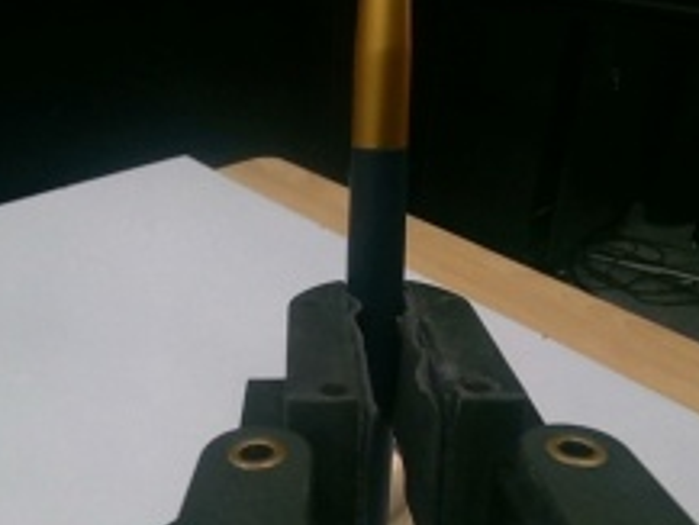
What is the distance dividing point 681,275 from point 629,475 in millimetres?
2005

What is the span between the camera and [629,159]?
6.218ft

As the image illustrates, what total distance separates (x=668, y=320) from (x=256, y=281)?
4.861 ft

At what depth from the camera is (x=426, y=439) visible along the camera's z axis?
0.08 m

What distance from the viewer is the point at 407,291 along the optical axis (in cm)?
10.4

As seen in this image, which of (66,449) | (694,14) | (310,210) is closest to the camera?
(66,449)

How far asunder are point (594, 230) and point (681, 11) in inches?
37.12

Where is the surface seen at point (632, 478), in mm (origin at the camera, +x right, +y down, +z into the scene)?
(26, 20, 66)

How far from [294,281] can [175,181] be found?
20.3cm

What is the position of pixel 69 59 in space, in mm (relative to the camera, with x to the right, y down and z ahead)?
(-377, -272, 931)

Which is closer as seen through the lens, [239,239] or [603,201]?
[239,239]

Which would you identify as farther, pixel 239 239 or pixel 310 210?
pixel 310 210

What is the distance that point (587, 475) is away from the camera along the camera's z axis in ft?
0.21

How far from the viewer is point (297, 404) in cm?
7.2

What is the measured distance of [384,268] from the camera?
9.7 cm

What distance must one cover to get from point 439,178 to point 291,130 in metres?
0.48

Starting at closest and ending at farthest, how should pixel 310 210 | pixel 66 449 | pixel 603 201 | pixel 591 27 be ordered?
pixel 66 449 < pixel 310 210 < pixel 591 27 < pixel 603 201

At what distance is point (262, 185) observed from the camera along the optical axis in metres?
0.67

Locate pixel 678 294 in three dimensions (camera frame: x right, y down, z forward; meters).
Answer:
(0.830, 0.083, 1.816)

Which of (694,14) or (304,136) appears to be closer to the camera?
(694,14)

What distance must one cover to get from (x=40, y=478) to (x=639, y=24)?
3.453ft

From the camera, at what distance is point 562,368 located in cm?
40.8

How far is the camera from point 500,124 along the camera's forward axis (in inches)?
61.04
